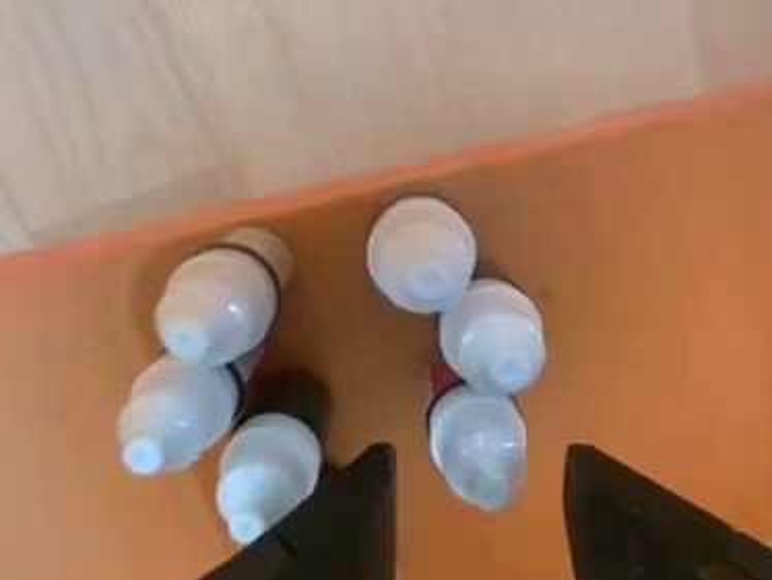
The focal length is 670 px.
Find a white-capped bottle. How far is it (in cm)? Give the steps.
Location: (215, 310)
Opposite edges: (198, 255), (256, 345)
Size in pixels = sqrt((256 - 198)^2 + (345 - 255)^2) = 107 px
Actual size: about 1.8 cm
Distance = focal length * actual size / size in pixels = 670 * 1.8 / 107 = 11.3 cm
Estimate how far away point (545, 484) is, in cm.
16.3
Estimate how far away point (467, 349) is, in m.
0.114
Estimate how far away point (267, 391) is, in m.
0.140
